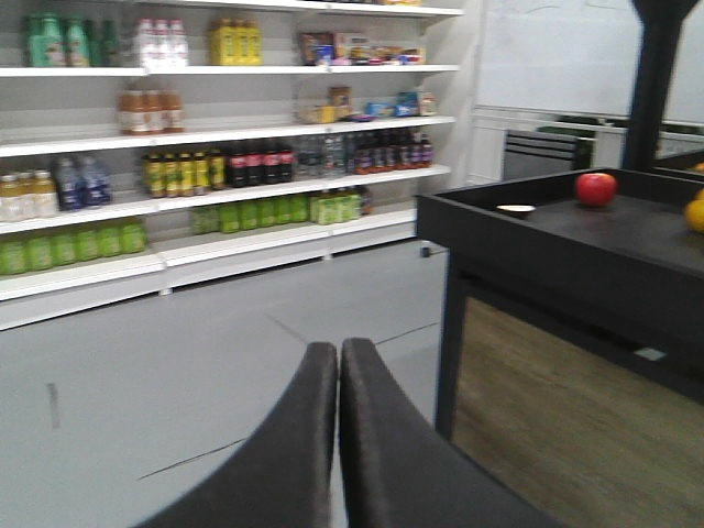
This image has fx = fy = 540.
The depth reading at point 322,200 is 305 cm.
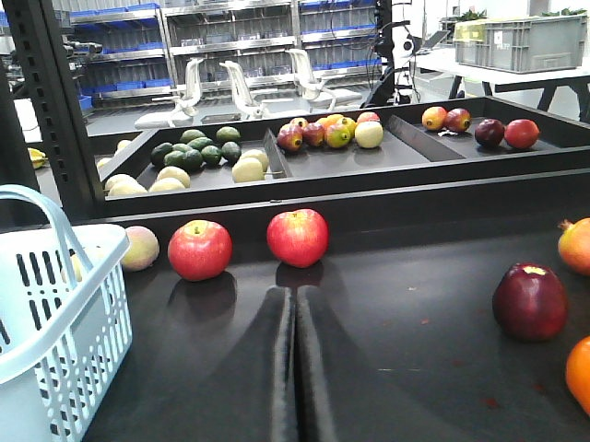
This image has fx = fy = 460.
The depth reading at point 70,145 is 80 cm.
